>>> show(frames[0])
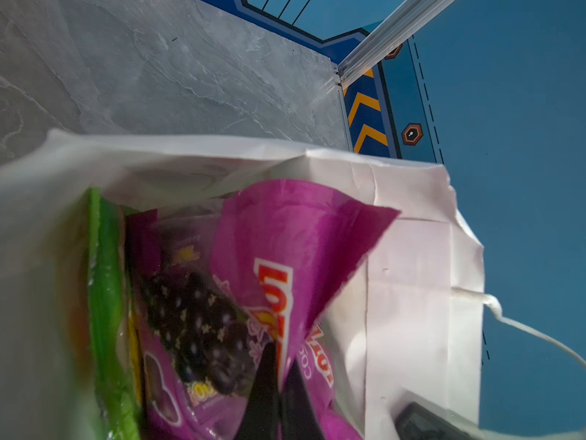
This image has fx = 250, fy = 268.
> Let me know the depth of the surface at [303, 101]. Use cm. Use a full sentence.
From the viewpoint of this photo, the surface at [303, 101] is 51.3 cm away.
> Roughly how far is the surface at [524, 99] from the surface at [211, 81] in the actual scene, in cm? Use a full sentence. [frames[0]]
The straight-line distance between the surface at [524, 99] and the surface at [211, 81] is 49.8 cm.
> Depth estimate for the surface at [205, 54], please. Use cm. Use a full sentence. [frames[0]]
The range from the camera to the surface at [205, 54] is 39.2 cm.
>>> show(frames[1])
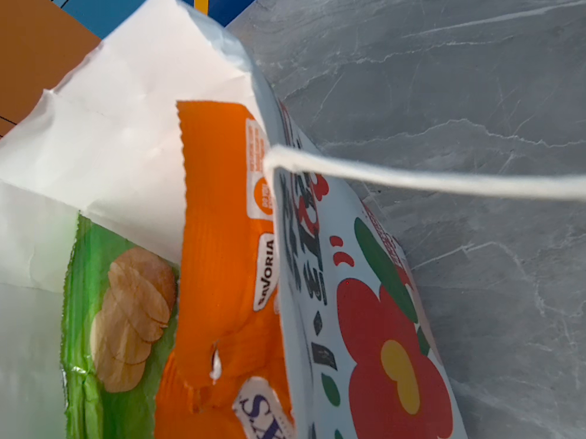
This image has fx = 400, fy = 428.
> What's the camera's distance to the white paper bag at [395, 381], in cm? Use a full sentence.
In camera coordinates, the white paper bag at [395, 381] has a depth of 14.4 cm.
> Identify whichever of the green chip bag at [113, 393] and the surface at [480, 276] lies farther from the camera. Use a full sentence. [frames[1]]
For the green chip bag at [113, 393] versus the surface at [480, 276], the deeper object is the surface at [480, 276].
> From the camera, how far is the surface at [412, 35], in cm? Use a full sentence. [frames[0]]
The camera is separated from the surface at [412, 35] by 53.5 cm.
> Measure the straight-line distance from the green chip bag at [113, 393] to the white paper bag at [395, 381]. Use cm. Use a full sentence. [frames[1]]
The actual distance between the green chip bag at [113, 393] and the white paper bag at [395, 381] is close to 12.8 cm.
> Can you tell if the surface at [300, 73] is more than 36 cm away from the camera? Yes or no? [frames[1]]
yes
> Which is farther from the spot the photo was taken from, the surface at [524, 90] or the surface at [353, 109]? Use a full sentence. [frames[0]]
Checking the surface at [524, 90] against the surface at [353, 109], the farther from the camera turns out to be the surface at [353, 109].
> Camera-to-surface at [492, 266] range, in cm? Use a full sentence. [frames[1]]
Relative to the camera, the surface at [492, 266] sits at a depth of 29.2 cm.
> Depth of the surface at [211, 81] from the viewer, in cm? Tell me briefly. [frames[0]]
The surface at [211, 81] is at a depth of 39.1 cm.
